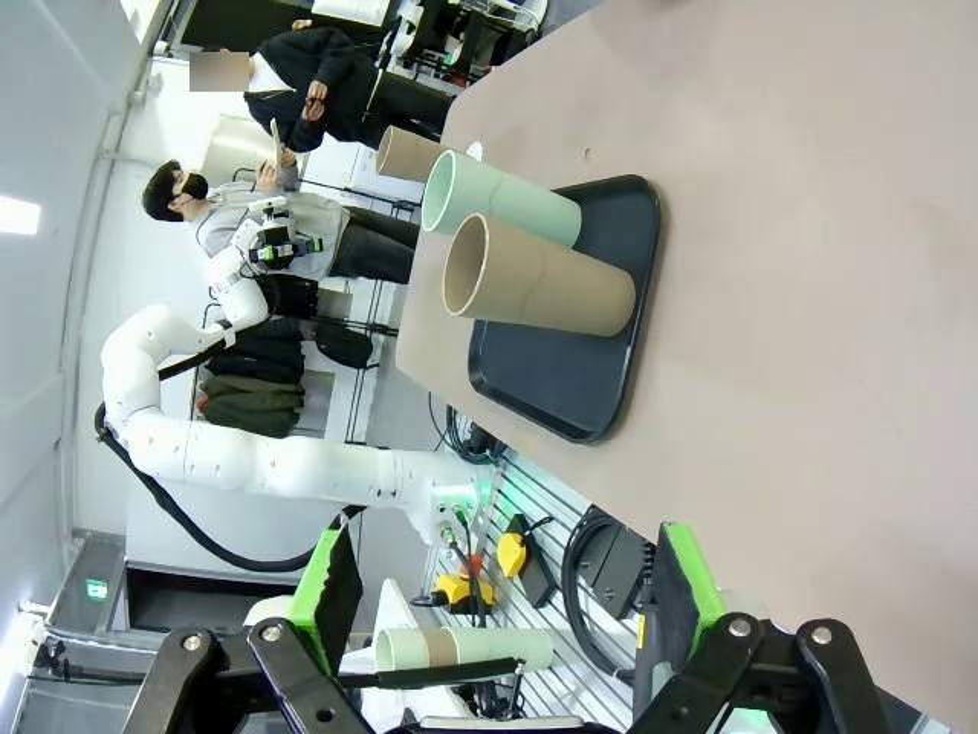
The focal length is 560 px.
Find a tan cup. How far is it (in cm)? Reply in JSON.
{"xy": [511, 276], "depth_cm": 42.3}
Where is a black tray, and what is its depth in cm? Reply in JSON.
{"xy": [561, 378], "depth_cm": 58.5}
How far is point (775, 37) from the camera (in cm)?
35.3
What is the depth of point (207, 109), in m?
3.430
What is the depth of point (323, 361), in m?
4.316
